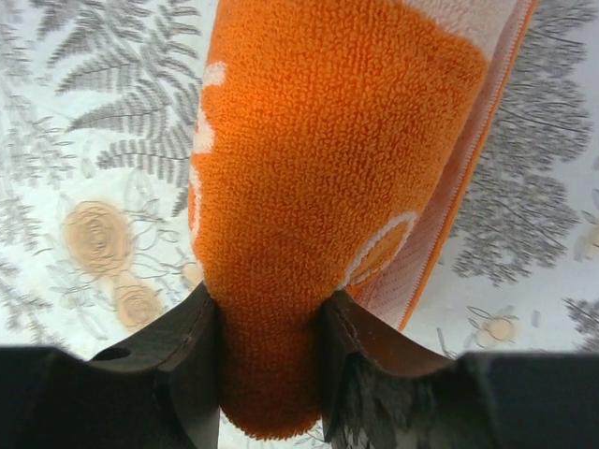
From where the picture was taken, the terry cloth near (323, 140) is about 94 millimetres away.
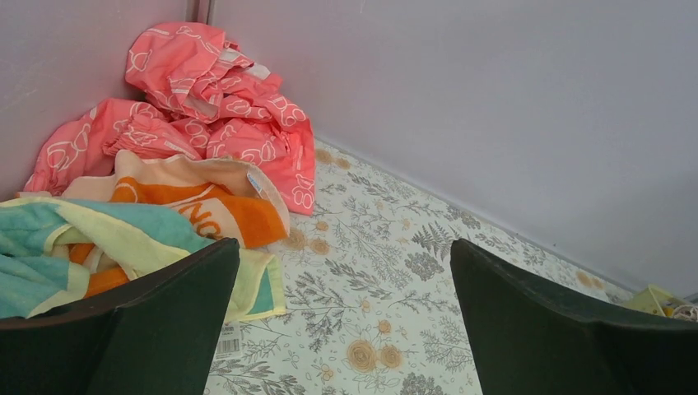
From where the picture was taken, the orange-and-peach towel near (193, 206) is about 403 millimetres away.
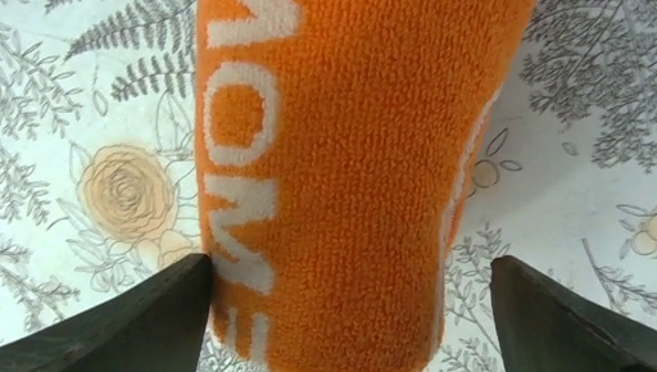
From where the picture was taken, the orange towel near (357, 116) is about 121 millimetres away.
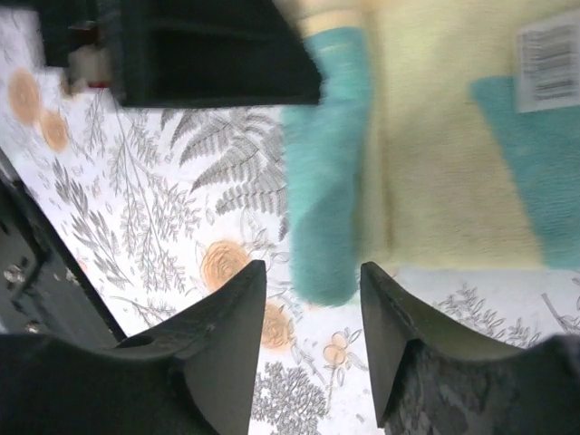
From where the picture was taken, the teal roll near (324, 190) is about 172 millimetres away.
